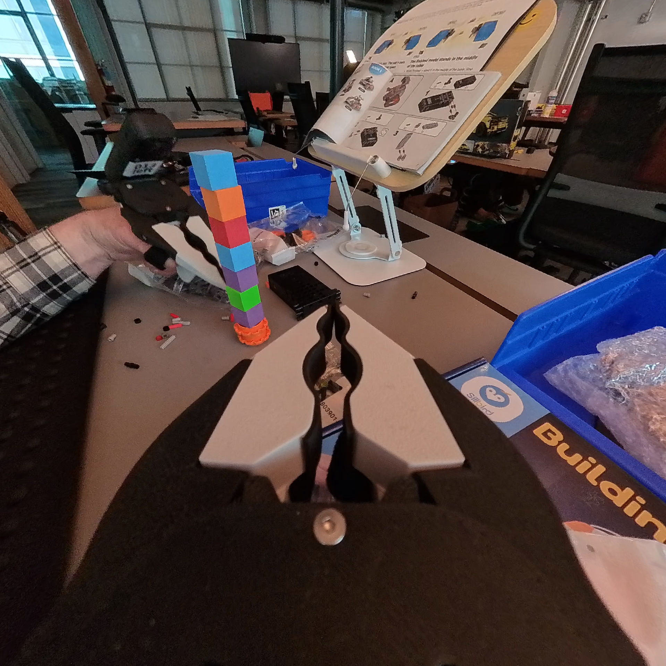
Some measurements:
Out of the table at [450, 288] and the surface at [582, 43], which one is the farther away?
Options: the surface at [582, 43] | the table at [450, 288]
the surface at [582, 43]
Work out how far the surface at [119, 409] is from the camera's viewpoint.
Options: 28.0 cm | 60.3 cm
28.0 cm
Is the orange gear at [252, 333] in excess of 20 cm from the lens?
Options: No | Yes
Yes
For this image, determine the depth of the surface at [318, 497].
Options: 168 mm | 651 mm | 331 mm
168 mm
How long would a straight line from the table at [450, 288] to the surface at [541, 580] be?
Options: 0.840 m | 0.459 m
0.459 m
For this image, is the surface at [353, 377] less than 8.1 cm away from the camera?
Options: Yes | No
No
